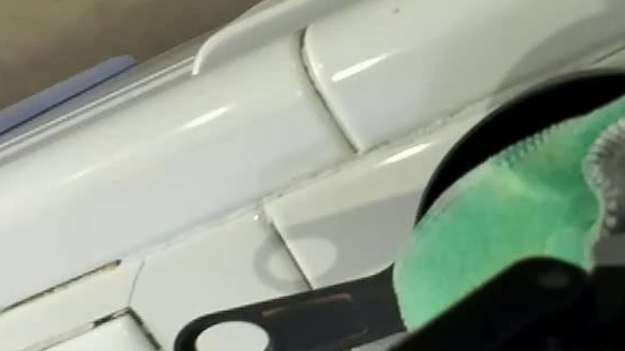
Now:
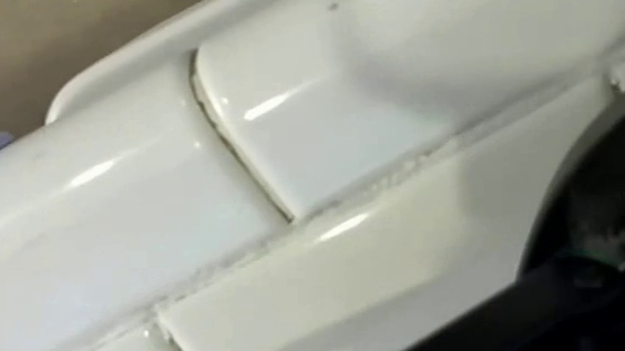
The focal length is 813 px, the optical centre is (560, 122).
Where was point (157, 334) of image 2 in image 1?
[263, 219]
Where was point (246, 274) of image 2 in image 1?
[324, 183]
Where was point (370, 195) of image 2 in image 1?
[410, 139]
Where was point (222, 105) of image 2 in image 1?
[318, 69]
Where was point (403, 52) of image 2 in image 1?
[440, 45]
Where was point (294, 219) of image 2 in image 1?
[358, 151]
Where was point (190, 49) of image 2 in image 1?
[301, 27]
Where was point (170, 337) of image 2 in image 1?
[271, 221]
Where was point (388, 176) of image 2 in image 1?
[423, 128]
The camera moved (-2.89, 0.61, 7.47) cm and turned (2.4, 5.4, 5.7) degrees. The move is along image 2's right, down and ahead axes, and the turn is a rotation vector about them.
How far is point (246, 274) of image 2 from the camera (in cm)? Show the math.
In image 1: (324, 183)
Lens distortion: small
Without the rotation = (324, 183) rotated by (-2.4, -5.4, -5.7) degrees = (246, 248)
Disparity in y = 248 - 274 = -26 px
Pixels from centre = 248 - 122 = 126 px
Depth = (focal length × move down - pixels from centre × move ahead) / disparity = (813 × 0.61 - 126 × 7.47) / (-26) = (495.93 - 941.22) / (-26) = -445.29 / (-26) = 17.1 cm
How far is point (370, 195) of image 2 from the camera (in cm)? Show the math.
In image 1: (410, 139)
Lens distortion: small
Without the rotation = (410, 139) rotated by (-2.4, -5.4, -5.7) degrees = (333, 193)
Disparity in x = 333 - 370 = -37 px
Pixels from centre = 333 - 560 = -227 px
Depth = (focal length × move right - pixels from centre × move ahead) / disparity = (813 × (-2.89) - (-227) × 7.47) / (-37) = (-2349.57 - (-1695.69)) / (-37) = -653.88 / (-37) = 17.7 cm
